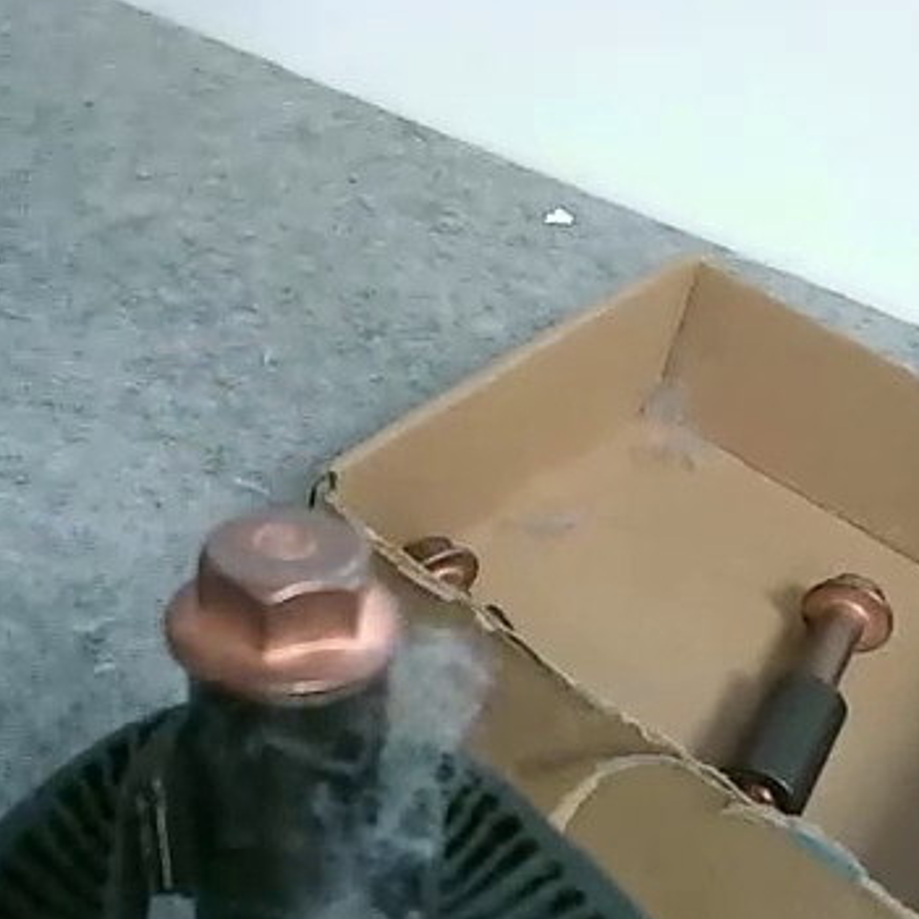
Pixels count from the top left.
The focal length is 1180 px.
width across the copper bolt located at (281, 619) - 19 mm.
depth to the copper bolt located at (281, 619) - 93 mm.
